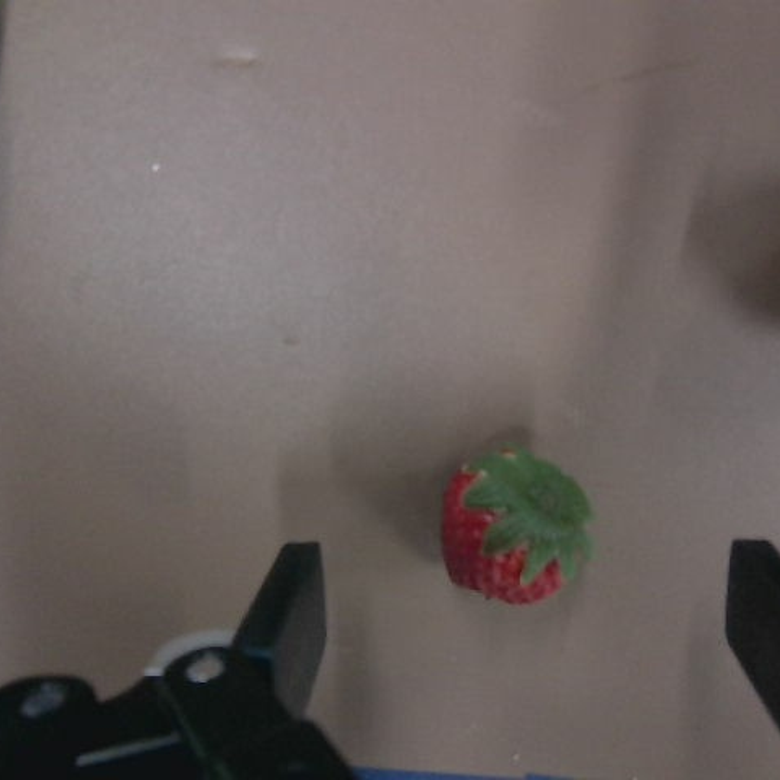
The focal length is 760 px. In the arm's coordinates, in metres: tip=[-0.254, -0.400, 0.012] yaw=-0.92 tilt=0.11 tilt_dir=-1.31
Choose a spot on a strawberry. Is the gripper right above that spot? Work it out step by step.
Strawberry: pixel (515, 543)
Where the gripper would land: (524, 571)
Offset right in the picture ≈ -0.003 m
Offset up in the picture ≈ 0.010 m
Picture right, in the arm's axes = (cos(yaw), sin(yaw)) = (cos(-0.92), sin(-0.92)) = (0.606, -0.796)
Picture up, in the arm's axes = (-sin(yaw), cos(yaw)) = (0.796, 0.606)
Move = offset right · picture right + offset up · picture up = -0.003 · (0.606, -0.796) + 0.010 · (0.796, 0.606) = (0.006, 0.008) m
Goal = tip + move = (-0.254, -0.400) + (0.006, 0.008) = (-0.248, -0.392) m
Length of the move = √(0.006² + 0.008²) = 0.010 m
Lined up (within 0.02 m)? 0.010 < 0.02, so yes
